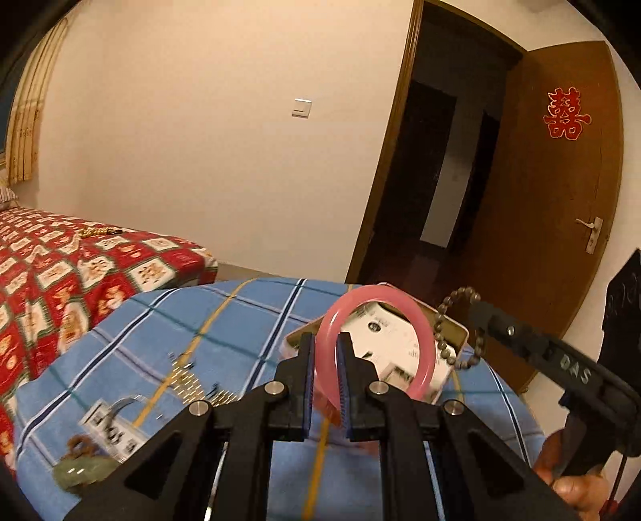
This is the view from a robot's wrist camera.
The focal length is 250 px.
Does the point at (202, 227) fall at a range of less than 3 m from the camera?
yes
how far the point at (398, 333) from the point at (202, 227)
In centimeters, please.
134.5 cm
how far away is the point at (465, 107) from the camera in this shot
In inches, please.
83.9 in
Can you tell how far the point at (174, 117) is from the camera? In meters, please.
1.007 m
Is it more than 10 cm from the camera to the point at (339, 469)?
yes
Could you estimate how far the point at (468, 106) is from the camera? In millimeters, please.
2115 mm
